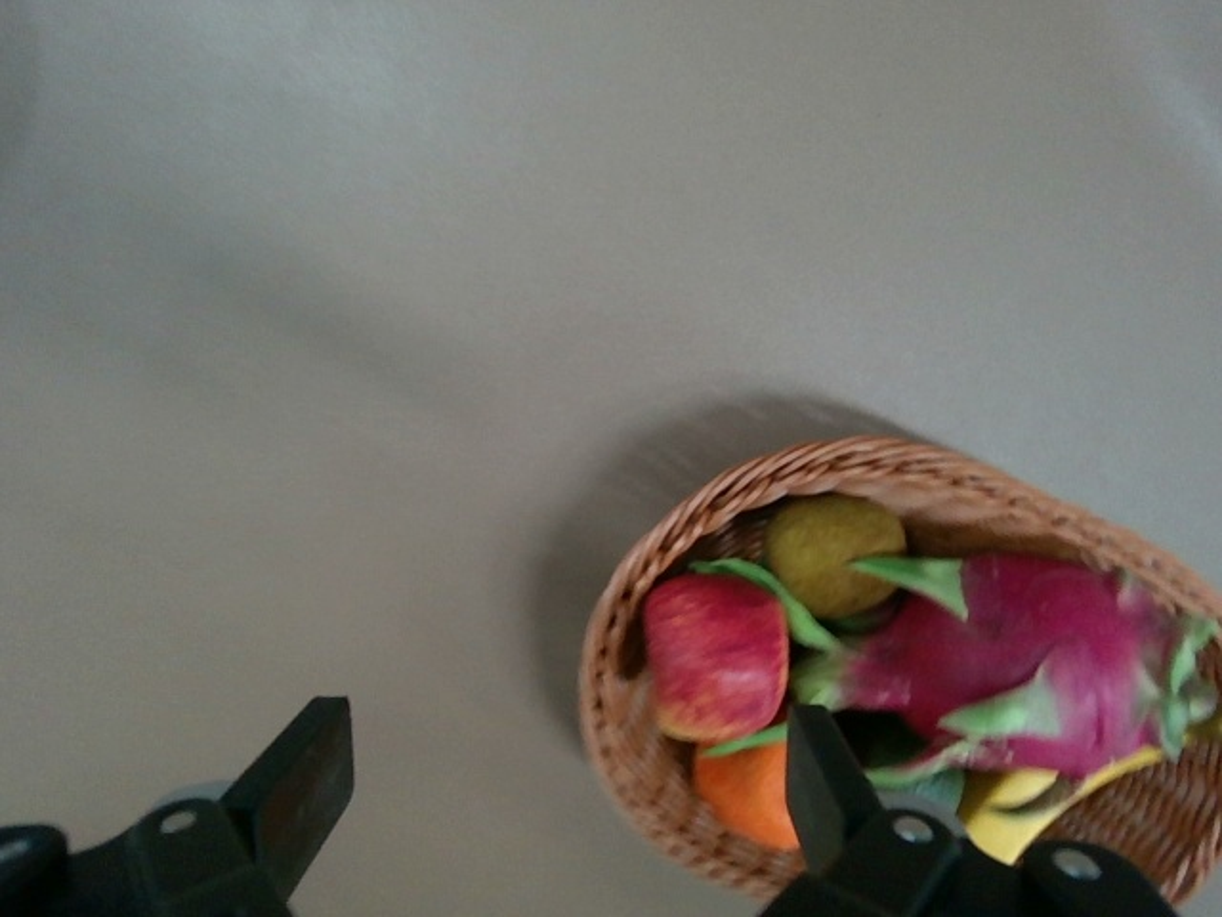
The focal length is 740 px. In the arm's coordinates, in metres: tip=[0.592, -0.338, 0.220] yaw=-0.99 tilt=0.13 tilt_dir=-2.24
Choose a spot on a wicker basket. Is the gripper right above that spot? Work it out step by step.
Wicker basket: at (957, 505)
Going straight down, the gripper lands at: (579, 496)
Gap right in the picture ≈ 0.176 m
Gap up in the picture ≈ 0.003 m
Picture right, in the arm's axes = (cos(yaw), sin(yaw)) = (cos(-0.99), sin(-0.99)) = (0.549, -0.836)
Picture up, in the arm's axes = (-sin(yaw), cos(yaw)) = (0.836, 0.549)
Move = gap right × picture right + gap up × picture up = 0.176 × (0.549, -0.836) + 0.003 × (0.836, 0.549) = (0.099, -0.145) m
Target = tip + move = (0.592, -0.338) + (0.099, -0.145) = (0.691, -0.483) m
Length of the move = √(0.099² + (-0.145)²) = 0.176 m
Lined up (within 0.02 m)? 0.176 ≥ 0.02, so no
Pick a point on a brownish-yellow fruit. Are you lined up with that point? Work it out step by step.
Brownish-yellow fruit: at (821, 533)
Going straight down, the gripper lands at: (579, 496)
Gap right in the picture ≈ 0.110 m
Gap up in the picture ≈ -0.006 m
Picture right, in the arm's axes = (cos(yaw), sin(yaw)) = (cos(-0.99), sin(-0.99)) = (0.549, -0.836)
Picture up, in the arm's axes = (-sin(yaw), cos(yaw)) = (0.836, 0.549)
Move = gap right × picture right + gap up × picture up = 0.110 × (0.549, -0.836) + (-0.006) × (0.836, 0.549) = (0.055, -0.095) m
Target = tip + move = (0.592, -0.338) + (0.055, -0.095) = (0.647, -0.433) m
Length of the move = √(0.055² + (-0.095)²) = 0.110 m
Lined up (within 0.02 m)? 0.110 ≥ 0.02, so no
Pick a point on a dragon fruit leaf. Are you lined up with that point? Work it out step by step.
Dragon fruit leaf: at (936, 577)
Going straight down, the gripper lands at: (579, 496)
Gap right in the picture ≈ 0.156 m
Gap up in the picture ≈ -0.022 m
Picture right, in the arm's axes = (cos(yaw), sin(yaw)) = (cos(-0.99), sin(-0.99)) = (0.549, -0.836)
Picture up, in the arm's axes = (-sin(yaw), cos(yaw)) = (0.836, 0.549)
Move = gap right × picture right + gap up × picture up = 0.156 × (0.549, -0.836) + (-0.022) × (0.836, 0.549) = (0.067, -0.142) m
Target = tip + move = (0.592, -0.338) + (0.067, -0.142) = (0.659, -0.480) m
Length of the move = √(0.067² + (-0.142)²) = 0.157 m
Lined up (within 0.02 m)? 0.157 ≥ 0.02, so no
